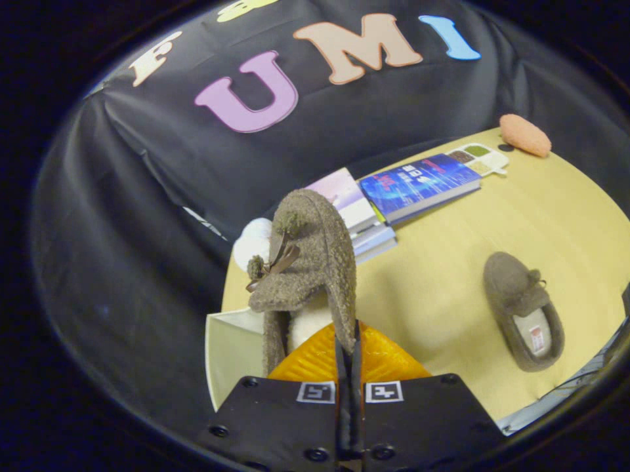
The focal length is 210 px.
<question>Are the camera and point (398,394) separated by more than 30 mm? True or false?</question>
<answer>True</answer>
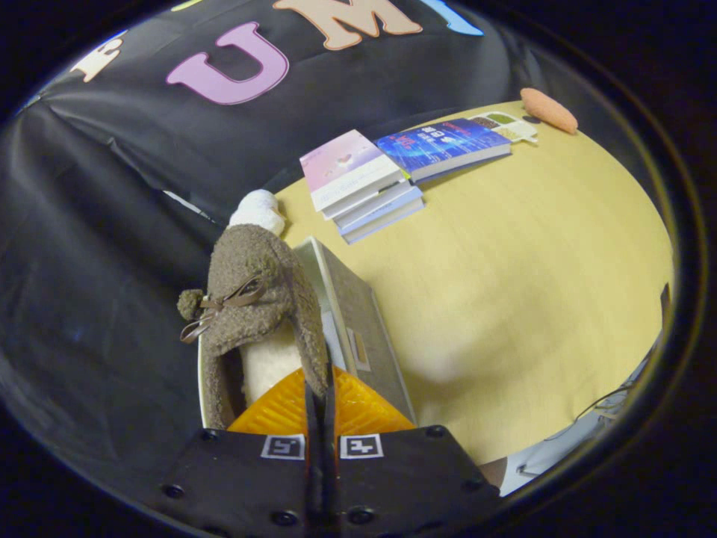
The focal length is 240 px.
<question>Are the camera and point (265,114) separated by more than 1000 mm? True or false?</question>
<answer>False</answer>
